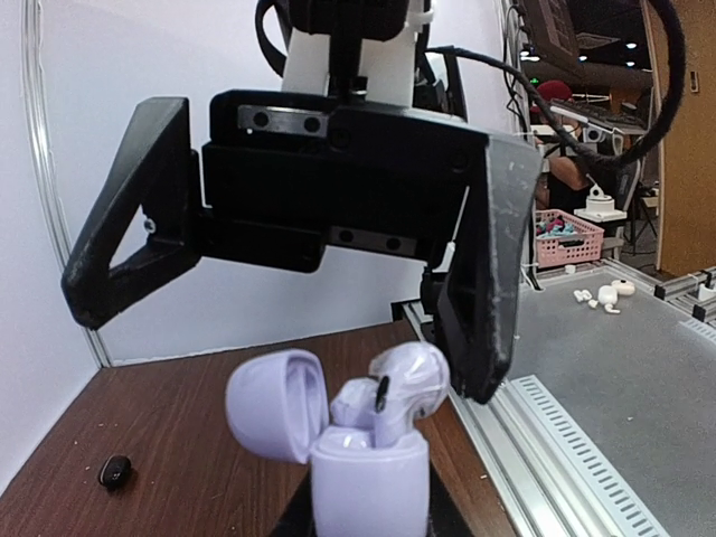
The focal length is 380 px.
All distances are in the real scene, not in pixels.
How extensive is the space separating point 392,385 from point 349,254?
2.255ft

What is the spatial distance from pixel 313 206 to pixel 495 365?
0.093 metres

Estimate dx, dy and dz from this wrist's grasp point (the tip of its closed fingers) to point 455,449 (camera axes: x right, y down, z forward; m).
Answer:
(0.101, 0.143, 0.305)

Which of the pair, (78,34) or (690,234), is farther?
(690,234)

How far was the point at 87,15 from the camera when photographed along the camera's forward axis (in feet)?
1.697

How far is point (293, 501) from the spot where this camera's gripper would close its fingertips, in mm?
28

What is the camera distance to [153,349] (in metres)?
0.763

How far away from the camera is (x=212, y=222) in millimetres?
138

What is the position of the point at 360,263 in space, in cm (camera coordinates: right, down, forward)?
(-1.4, -3.4, 76.4)

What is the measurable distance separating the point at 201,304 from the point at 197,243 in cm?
67.4

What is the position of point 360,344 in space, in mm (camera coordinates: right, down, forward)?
(-12, 116, 676)

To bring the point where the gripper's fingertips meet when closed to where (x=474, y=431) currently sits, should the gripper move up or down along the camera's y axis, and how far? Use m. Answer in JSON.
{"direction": "down", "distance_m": 0.129}

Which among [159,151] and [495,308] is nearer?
[495,308]

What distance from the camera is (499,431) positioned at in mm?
407

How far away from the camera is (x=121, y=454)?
0.434 m

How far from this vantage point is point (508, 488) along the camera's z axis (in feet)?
1.077

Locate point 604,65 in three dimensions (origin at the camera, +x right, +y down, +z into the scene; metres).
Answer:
(3.352, -3.032, 3.999)

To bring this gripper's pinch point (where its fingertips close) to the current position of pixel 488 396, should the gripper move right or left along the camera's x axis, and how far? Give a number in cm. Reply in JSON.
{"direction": "right", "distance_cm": 2.3}

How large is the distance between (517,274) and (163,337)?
846 millimetres

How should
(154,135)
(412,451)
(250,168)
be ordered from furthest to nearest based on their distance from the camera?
(250,168) → (154,135) → (412,451)

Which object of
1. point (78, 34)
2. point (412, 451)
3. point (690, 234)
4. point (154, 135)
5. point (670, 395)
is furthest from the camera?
point (690, 234)

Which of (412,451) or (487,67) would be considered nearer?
(412,451)

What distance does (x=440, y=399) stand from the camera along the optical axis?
74mm

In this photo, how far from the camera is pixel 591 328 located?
0.572 meters

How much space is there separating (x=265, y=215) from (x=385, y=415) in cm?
9.6

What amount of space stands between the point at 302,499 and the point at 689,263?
3.063 meters

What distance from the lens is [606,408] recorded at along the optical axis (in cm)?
39.2
